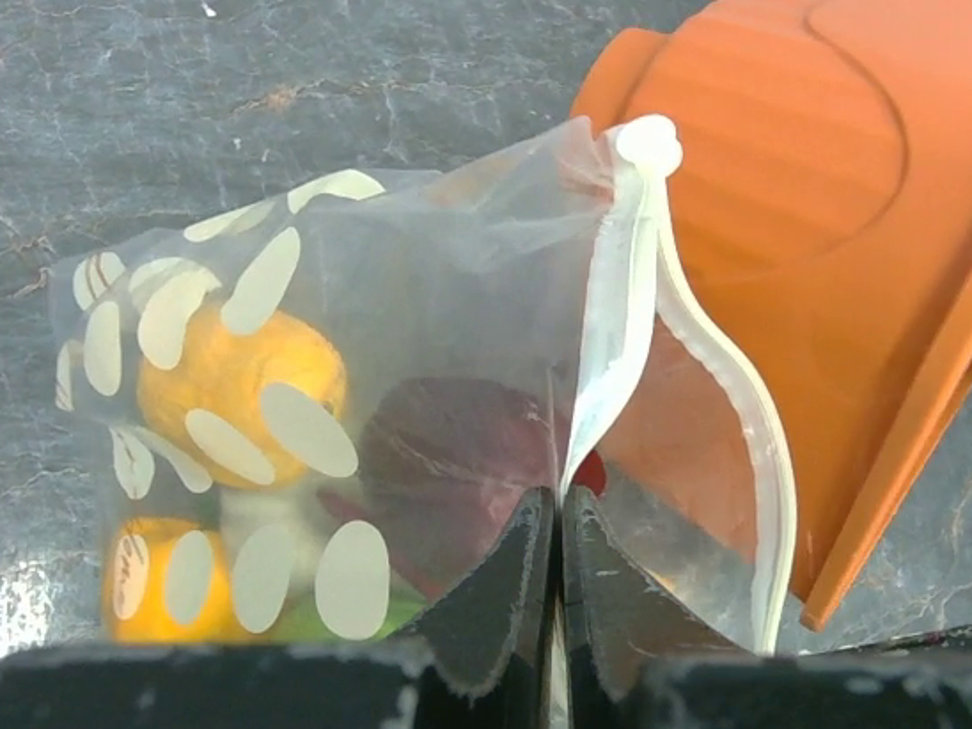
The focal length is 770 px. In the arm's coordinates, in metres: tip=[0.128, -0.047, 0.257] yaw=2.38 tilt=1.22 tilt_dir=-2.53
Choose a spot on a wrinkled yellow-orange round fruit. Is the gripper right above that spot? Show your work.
Wrinkled yellow-orange round fruit: at (197, 398)
Spot straight below the gripper: (310, 583)
Offset right in the image ≈ -0.063 m
Offset up in the image ≈ 0.044 m
Image right, in the arm's axes = (cos(yaw), sin(yaw)) = (cos(2.38), sin(2.38)) = (-0.724, 0.690)
Image up, in the arm's axes = (-sin(yaw), cos(yaw)) = (-0.690, -0.724)
Move = offset right × image right + offset up × image up = -0.063 × (-0.724, 0.690) + 0.044 × (-0.690, -0.724) = (0.015, -0.075) m
New position = tip + move = (0.128, -0.047) + (0.015, -0.075) = (0.143, -0.122) m
Length of the move = √(0.015² + (-0.075)²) = 0.076 m
Lined up (within 0.02 m)? 0.076 ≥ 0.02, so no
